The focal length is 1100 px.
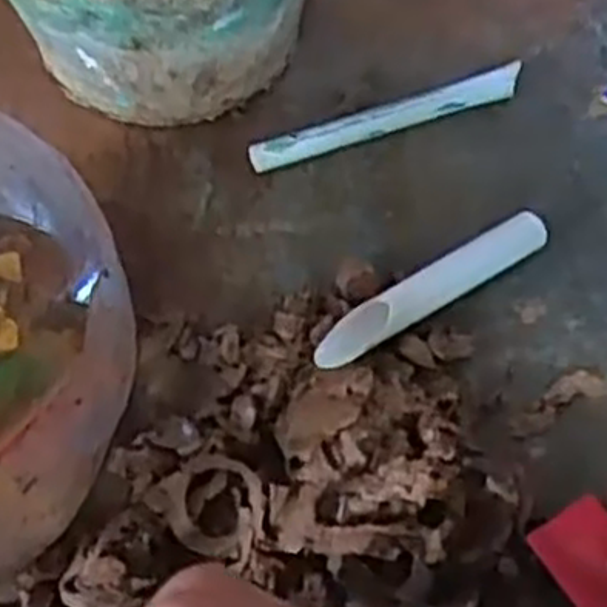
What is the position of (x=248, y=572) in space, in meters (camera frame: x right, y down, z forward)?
(-0.026, 0.124, 0.514)

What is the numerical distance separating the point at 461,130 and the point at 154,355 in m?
0.228

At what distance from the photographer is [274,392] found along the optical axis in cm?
56.4

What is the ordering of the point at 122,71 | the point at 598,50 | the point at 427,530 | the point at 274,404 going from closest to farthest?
the point at 427,530, the point at 274,404, the point at 122,71, the point at 598,50

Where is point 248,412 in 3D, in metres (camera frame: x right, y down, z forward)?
(-0.027, 0.054, 0.551)

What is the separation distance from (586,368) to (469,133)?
16.2cm

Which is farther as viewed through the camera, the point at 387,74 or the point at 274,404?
the point at 387,74

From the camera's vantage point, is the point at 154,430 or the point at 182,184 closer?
the point at 154,430

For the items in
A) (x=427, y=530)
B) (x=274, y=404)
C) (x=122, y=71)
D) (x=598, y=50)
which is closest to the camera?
(x=427, y=530)

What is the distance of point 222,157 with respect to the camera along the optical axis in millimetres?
666

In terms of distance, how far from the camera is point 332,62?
27.16 inches

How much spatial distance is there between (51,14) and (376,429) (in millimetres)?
283

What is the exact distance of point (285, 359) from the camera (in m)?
0.577

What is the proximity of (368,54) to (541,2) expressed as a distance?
120 mm

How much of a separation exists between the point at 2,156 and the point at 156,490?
193 millimetres

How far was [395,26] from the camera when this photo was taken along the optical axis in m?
0.708

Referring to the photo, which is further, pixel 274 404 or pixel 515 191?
pixel 515 191

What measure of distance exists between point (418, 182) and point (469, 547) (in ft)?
0.737

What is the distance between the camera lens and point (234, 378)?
0.578 m

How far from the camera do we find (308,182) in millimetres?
655

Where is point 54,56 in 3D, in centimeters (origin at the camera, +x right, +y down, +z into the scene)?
(-15.1, -15.0, 65.4)

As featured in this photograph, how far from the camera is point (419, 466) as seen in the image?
0.515 metres

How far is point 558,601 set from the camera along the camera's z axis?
0.519m
